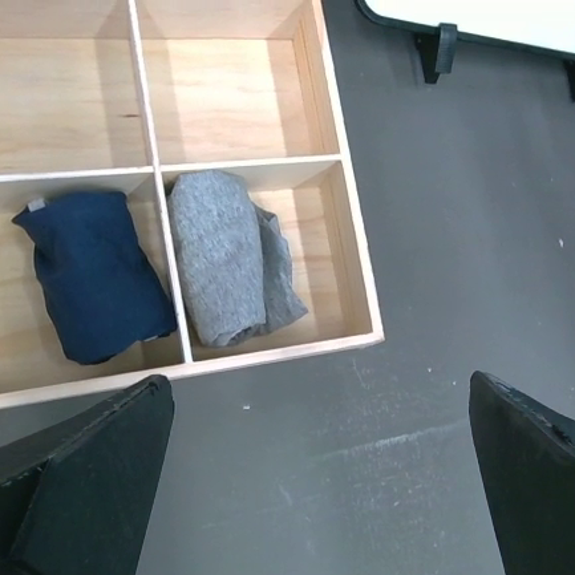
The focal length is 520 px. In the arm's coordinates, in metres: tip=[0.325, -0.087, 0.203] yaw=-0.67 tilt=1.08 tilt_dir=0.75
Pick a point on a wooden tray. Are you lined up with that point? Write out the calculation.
Wooden tray: pixel (17, 102)
Where the gripper would land if lowered straight down: (239, 403)
Error right in the image ≈ -0.141 m
Error up in the image ≈ 0.177 m
Image right, in the arm's axes = (cos(yaw), sin(yaw)) = (cos(-0.67), sin(-0.67)) = (0.784, -0.621)
Image up, in the arm's axes = (-sin(yaw), cos(yaw)) = (0.621, 0.784)
Move = error right × image right + error up × image up = -0.141 × (0.784, -0.621) + 0.177 × (0.621, 0.784) = (-0.001, 0.226) m
New position = tip + move = (0.325, -0.087) + (-0.001, 0.226) = (0.324, 0.139) m
Distance to move = √((-0.001)² + 0.226²) = 0.226 m
Lined up (within 0.02 m)? 0.226 ≥ 0.02, so no
